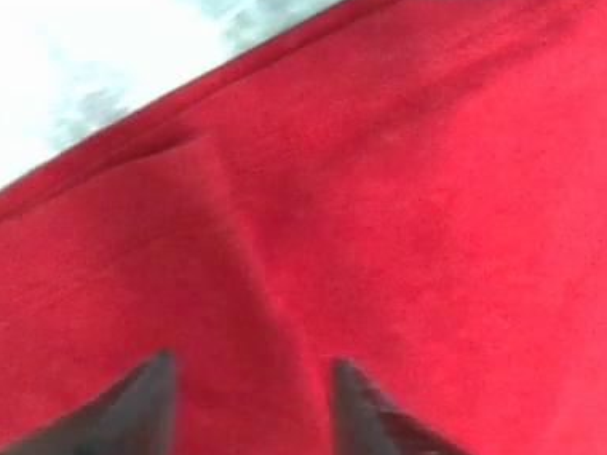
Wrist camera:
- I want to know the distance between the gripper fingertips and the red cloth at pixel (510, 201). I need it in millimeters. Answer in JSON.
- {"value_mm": 115}
